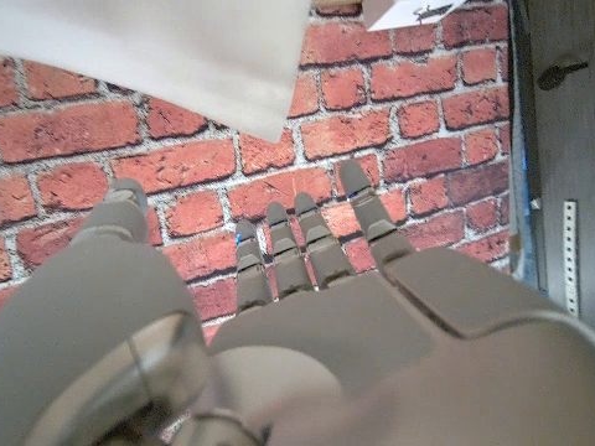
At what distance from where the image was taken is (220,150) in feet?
1.363

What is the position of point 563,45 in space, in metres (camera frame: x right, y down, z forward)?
(1.086, -0.680, 1.364)

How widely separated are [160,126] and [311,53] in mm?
268

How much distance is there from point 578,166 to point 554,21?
0.574 m

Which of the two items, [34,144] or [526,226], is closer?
[34,144]

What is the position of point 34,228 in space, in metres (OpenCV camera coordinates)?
(-0.357, 0.007, 0.323)

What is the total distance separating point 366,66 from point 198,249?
1.340ft

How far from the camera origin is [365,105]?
51.6 cm

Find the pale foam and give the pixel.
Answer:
(113,50)

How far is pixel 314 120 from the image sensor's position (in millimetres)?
478

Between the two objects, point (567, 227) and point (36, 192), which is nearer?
point (36, 192)

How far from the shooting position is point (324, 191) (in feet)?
1.619

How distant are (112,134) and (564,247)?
6.233 ft

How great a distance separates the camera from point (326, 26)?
47.6 centimetres

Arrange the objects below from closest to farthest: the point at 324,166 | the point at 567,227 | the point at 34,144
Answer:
the point at 34,144
the point at 324,166
the point at 567,227

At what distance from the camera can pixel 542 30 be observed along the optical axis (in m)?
1.423

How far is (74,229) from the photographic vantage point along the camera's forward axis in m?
0.343

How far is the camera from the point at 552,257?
5.144 ft
